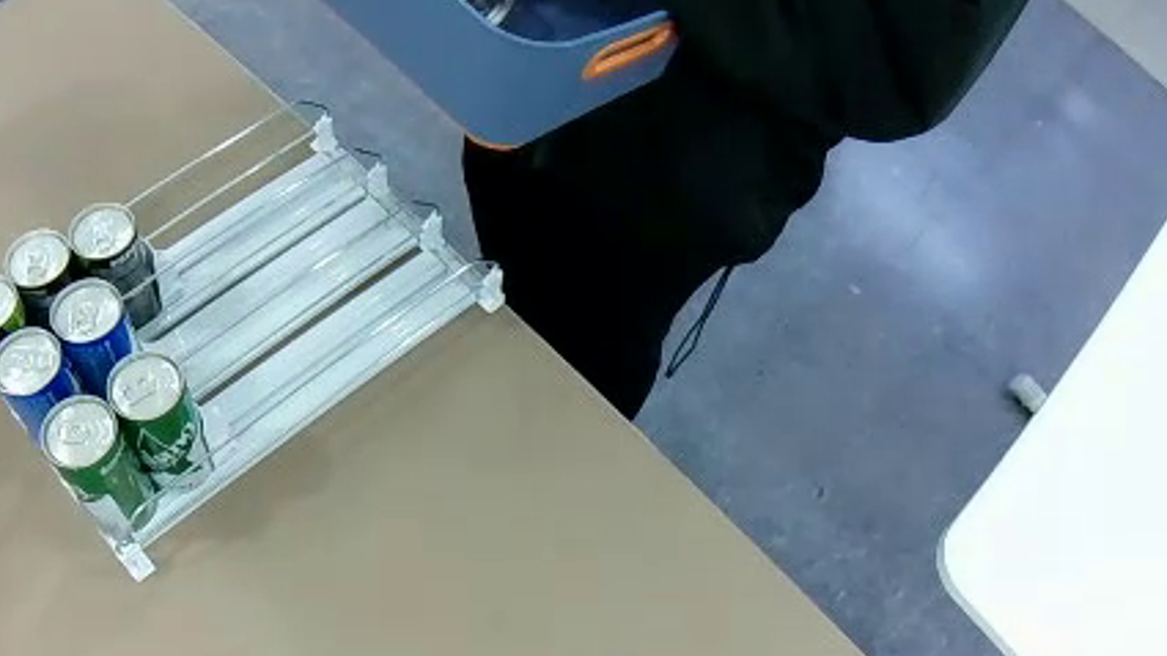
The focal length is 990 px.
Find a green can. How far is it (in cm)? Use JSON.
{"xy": [152, 402], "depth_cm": 61.8}
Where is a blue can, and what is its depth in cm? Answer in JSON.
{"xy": [31, 371], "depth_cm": 61.8}
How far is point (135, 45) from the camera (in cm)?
93.4
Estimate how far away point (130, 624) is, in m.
0.696
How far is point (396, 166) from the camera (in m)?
1.996
